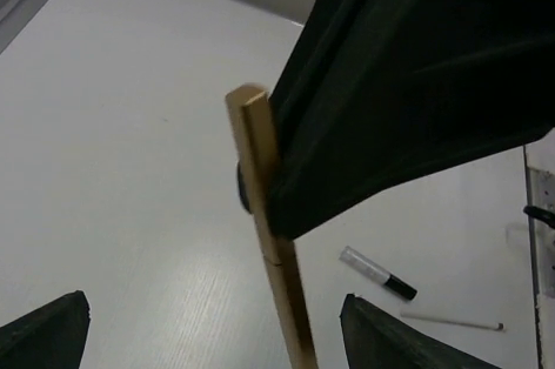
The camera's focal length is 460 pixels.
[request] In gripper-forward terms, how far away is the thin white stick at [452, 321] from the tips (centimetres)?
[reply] Approximately 17.6 cm
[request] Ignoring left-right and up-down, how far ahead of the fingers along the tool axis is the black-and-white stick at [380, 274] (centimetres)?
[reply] Approximately 22.0 cm
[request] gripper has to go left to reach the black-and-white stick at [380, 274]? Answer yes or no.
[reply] No
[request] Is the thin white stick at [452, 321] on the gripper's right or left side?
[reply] Right
